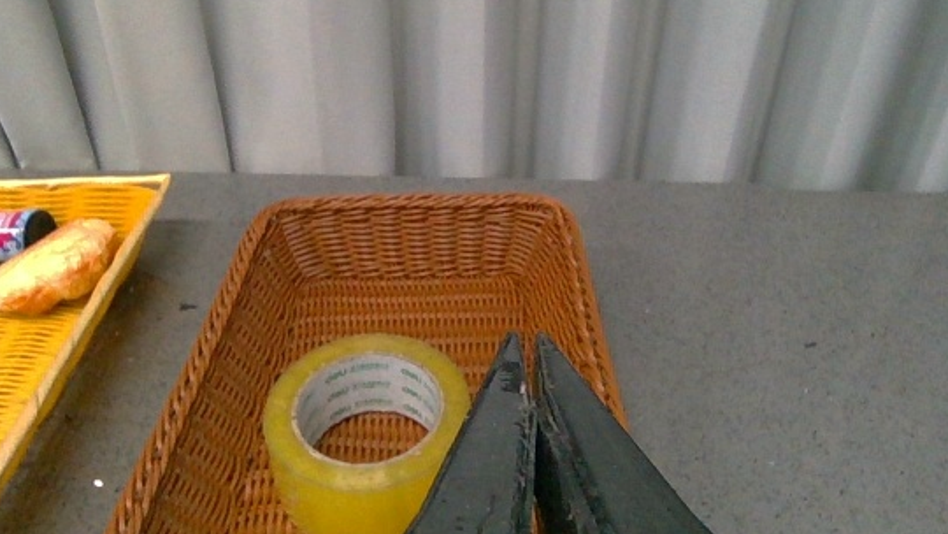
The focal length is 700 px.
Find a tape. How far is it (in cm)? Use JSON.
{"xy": [353, 508], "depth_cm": 32.9}
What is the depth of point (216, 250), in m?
0.606
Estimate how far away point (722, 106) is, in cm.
67.1
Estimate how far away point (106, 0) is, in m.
0.618
